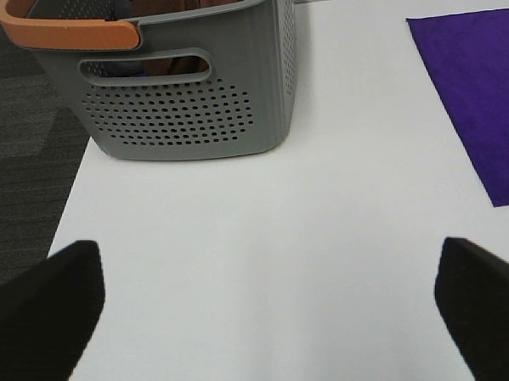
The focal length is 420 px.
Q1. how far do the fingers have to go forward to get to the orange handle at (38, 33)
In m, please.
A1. 0.269 metres

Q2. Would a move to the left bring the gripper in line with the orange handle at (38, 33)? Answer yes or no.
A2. Yes

